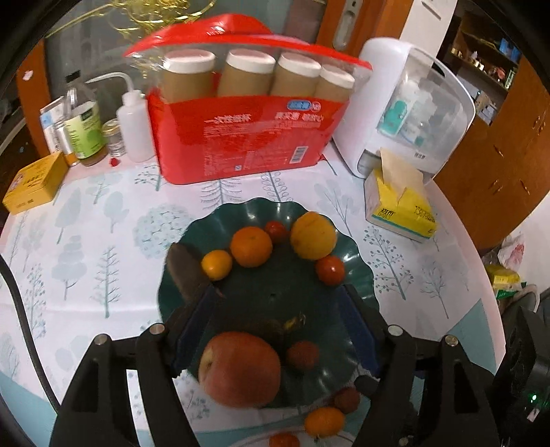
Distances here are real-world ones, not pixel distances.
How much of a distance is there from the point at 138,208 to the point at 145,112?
6.13 inches

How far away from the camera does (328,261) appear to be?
0.235 m

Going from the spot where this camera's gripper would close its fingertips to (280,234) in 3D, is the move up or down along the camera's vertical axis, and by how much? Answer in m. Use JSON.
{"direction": "up", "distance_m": 0.034}

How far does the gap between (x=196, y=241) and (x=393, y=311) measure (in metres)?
0.272

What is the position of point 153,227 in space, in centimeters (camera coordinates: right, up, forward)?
(-15.9, 0.8, 24.9)

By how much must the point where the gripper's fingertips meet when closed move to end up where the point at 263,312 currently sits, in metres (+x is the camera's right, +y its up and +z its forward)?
(-0.010, -0.049, 0.084)

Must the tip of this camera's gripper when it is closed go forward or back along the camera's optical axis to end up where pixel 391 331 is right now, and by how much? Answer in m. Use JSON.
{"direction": "back", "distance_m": 0.060}

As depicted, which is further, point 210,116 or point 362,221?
point 362,221

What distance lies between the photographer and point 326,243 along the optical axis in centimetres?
22.8

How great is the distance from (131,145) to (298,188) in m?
0.303

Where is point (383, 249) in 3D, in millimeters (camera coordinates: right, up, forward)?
(173, -26, 301)

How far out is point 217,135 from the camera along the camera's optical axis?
234mm

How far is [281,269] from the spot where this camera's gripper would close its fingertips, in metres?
0.117

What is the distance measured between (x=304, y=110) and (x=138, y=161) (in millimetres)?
293

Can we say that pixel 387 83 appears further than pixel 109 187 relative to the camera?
No

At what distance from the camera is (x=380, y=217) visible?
1.019 ft

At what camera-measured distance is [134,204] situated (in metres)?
0.262

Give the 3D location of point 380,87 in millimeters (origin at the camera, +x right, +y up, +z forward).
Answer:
(168, 230, 243)

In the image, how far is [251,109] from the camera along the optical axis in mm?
217

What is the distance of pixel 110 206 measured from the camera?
9.86 inches

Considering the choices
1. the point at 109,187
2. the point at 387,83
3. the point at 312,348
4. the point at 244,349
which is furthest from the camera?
the point at 109,187

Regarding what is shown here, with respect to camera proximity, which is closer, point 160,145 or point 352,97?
point 160,145

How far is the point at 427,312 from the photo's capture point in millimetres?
252

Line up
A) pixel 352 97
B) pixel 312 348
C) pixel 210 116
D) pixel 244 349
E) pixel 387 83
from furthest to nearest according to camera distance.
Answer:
pixel 352 97, pixel 387 83, pixel 210 116, pixel 312 348, pixel 244 349

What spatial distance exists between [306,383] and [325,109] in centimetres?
33.4

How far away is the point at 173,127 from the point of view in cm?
19.9

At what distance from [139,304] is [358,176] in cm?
41.9
